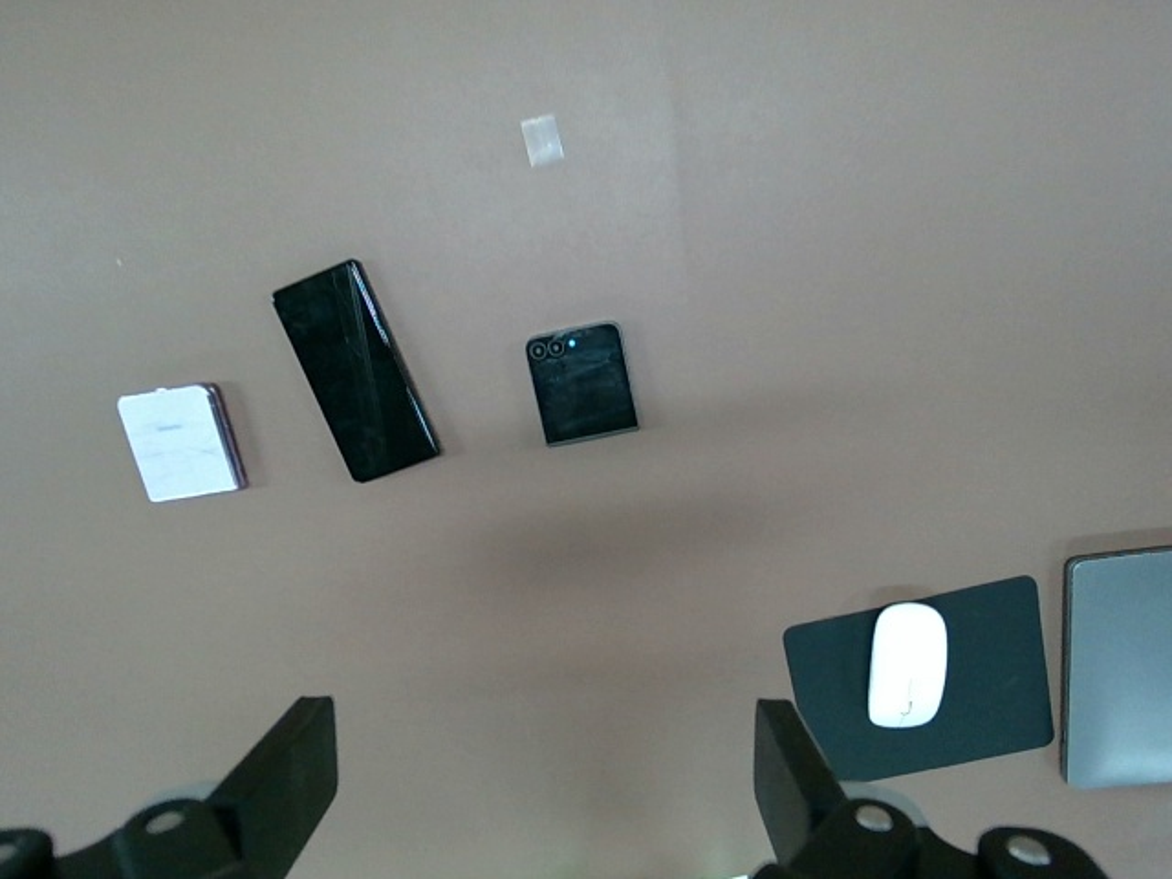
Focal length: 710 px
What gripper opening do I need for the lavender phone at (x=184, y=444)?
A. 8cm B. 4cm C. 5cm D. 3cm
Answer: A. 8cm
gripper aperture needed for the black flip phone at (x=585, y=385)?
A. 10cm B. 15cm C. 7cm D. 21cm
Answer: C. 7cm
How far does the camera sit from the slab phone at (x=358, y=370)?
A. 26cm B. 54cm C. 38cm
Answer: B. 54cm
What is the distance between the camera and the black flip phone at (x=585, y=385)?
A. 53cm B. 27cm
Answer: A. 53cm
